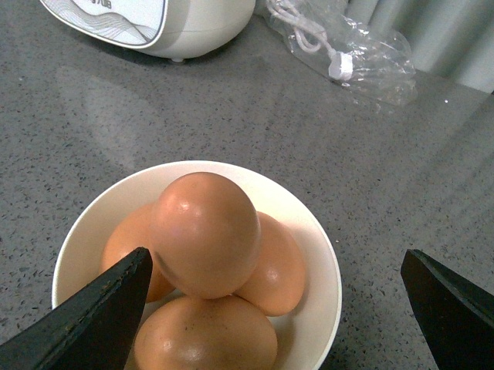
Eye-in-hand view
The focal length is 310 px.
The left-right offset of the bowl at <325, 254> with respect to the end effector is 29 millimetres right.
The camera is separated from the bowl at <325, 254> by 145 millimetres.
